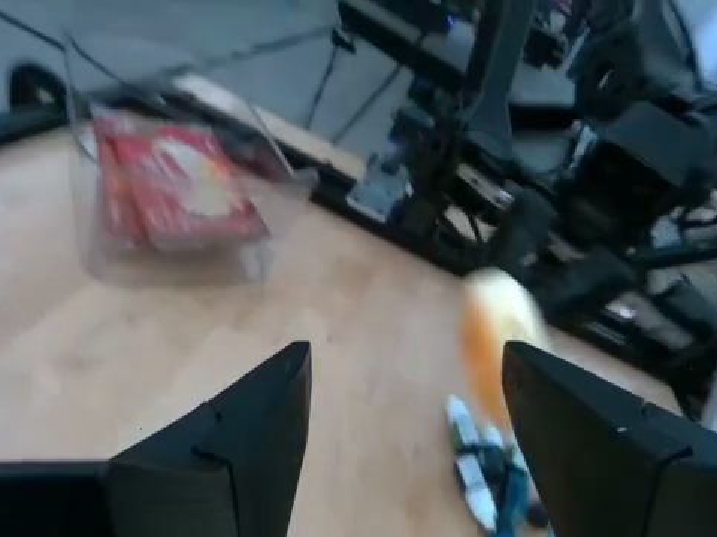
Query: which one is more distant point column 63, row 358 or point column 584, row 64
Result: point column 584, row 64
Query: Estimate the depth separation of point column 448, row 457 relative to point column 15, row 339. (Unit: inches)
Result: 2.4 inches
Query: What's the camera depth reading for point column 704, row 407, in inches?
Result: 21.0 inches
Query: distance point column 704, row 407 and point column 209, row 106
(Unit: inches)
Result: 26.7 inches
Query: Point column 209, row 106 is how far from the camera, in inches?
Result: 23.7 inches
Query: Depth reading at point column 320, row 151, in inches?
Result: 25.4 inches
